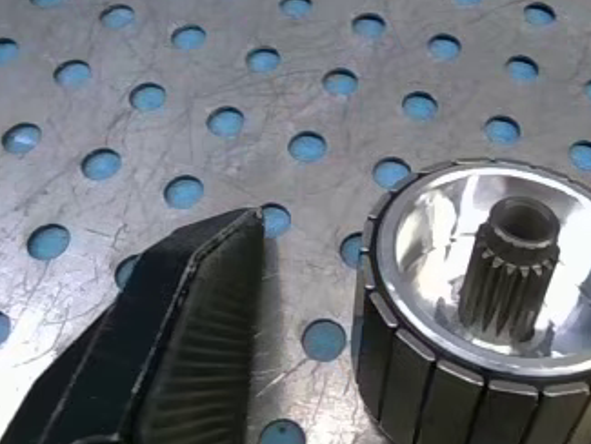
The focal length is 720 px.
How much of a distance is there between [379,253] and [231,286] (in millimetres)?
19

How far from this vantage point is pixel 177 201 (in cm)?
11.9

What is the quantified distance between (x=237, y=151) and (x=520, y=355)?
2.45 inches

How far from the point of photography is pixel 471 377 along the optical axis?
0.251 feet

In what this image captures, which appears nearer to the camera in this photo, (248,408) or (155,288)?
(155,288)

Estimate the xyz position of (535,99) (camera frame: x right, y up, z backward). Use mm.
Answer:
(44, 22, -125)

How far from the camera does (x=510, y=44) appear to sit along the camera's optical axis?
0.132 metres

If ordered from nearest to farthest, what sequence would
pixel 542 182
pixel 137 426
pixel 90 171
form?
pixel 137 426 → pixel 542 182 → pixel 90 171

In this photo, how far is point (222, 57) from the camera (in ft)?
0.436

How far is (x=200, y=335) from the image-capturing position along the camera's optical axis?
8.0 cm

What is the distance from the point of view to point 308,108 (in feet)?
0.415

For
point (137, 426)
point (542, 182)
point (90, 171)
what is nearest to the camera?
point (137, 426)

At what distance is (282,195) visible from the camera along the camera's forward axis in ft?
0.387

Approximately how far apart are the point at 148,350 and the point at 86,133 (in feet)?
0.214

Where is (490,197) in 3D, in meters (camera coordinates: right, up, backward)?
(0.024, 0.003, -0.088)

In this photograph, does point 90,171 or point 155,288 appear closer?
point 155,288

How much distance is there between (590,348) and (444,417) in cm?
1.9

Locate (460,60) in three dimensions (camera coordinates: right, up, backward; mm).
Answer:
(31, 30, -131)

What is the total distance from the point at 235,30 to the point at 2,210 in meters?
0.052

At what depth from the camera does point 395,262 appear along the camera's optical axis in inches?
3.28

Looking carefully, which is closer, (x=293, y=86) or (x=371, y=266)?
(x=371, y=266)

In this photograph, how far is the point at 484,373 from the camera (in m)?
0.076

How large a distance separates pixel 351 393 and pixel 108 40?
0.080 metres
